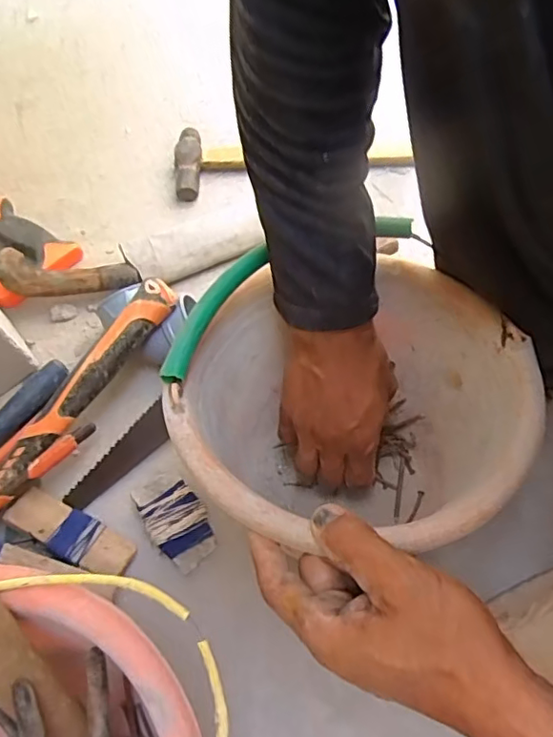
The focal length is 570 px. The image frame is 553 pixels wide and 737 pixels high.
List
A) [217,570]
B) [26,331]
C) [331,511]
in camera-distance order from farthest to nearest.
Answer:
[26,331] → [217,570] → [331,511]

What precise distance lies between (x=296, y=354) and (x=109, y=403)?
0.23 metres

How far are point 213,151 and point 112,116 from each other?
0.14m

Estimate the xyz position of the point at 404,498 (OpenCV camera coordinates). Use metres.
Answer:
(0.114, 0.116, 0.507)

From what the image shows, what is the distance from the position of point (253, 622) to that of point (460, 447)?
0.776 feet

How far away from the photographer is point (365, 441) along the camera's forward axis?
0.45m

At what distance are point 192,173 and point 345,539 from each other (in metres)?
0.49

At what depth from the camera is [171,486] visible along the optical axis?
524mm

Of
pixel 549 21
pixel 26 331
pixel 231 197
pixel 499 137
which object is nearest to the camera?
pixel 549 21

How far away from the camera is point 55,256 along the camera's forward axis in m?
0.62

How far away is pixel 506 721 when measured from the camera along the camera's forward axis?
0.24m

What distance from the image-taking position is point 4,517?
0.50 metres

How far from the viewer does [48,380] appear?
1.810 ft

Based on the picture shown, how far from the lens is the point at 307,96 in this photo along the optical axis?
300mm

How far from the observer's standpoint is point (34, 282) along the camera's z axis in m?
0.58

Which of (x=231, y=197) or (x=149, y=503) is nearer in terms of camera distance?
(x=149, y=503)

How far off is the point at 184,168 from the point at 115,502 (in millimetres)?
375

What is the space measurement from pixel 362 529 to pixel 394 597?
4.0cm

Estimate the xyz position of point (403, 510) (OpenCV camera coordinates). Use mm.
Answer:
(111, 125, 498)

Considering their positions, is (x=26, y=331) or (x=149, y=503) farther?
(x=26, y=331)

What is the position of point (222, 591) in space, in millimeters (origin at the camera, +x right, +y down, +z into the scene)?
(-48, 200, 502)

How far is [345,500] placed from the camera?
50.8cm
